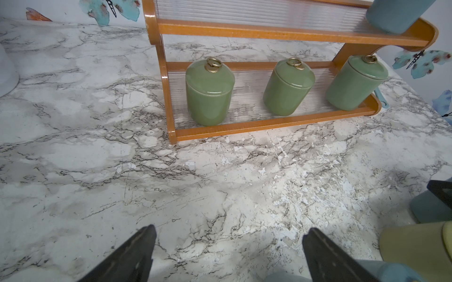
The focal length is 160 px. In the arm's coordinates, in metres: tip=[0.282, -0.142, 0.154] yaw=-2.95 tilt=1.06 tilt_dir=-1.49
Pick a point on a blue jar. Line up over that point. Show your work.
Blue jar: pixel (391, 16)
Where the gripper would land: (209, 244)
Gap right in the image ≈ 0.270 m
Gap up in the image ≈ 0.299 m
Image right, in the arm's axes = (cos(yaw), sin(yaw)) = (cos(-2.95), sin(-2.95)) = (-0.982, -0.190)
Image up, in the arm's axes = (-sin(yaw), cos(yaw)) = (0.190, -0.982)
Move = gap right × image right + gap up × image up = 0.270 × (-0.982, -0.190) + 0.299 × (0.190, -0.982) = (-0.208, -0.345) m
Target = tip + move = (0.282, -0.142) + (-0.208, -0.345) = (0.074, -0.487) m
Distance to move = √((-0.208)² + (-0.345)²) = 0.403 m
Lined up before moving (within 0.02 m)? 0.403 ≥ 0.02, so no
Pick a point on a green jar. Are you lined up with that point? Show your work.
Green jar: pixel (209, 76)
Where the gripper would land: (209, 244)
Gap right in the image ≈ -0.019 m
Gap up in the image ≈ 0.185 m
Image right, in the arm's axes = (cos(yaw), sin(yaw)) = (cos(-2.95), sin(-2.95)) = (-0.982, -0.190)
Image up, in the arm's axes = (-sin(yaw), cos(yaw)) = (0.190, -0.982)
Move = gap right × image right + gap up × image up = -0.019 × (-0.982, -0.190) + 0.185 × (0.190, -0.982) = (0.054, -0.178) m
Target = tip + move = (0.282, -0.142) + (0.054, -0.178) = (0.336, -0.320) m
Distance to move = √(0.054² + (-0.178)²) = 0.186 m
Lined up (within 0.02 m)? 0.186 ≥ 0.02, so no
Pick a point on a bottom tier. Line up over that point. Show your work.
Bottom tier: pixel (248, 116)
Where the gripper would land: (209, 244)
Gap right in the image ≈ 0.069 m
Gap up in the image ≈ 0.214 m
Image right, in the arm's axes = (cos(yaw), sin(yaw)) = (cos(-2.95), sin(-2.95)) = (-0.982, -0.190)
Image up, in the arm's axes = (-sin(yaw), cos(yaw)) = (0.190, -0.982)
Move = gap right × image right + gap up × image up = 0.069 × (-0.982, -0.190) + 0.214 × (0.190, -0.982) = (-0.027, -0.223) m
Target = tip + move = (0.282, -0.142) + (-0.027, -0.223) = (0.255, -0.365) m
Distance to move = √((-0.027)² + (-0.223)²) = 0.225 m
Lined up before moving (within 0.02 m)? 0.225 ≥ 0.02, so no
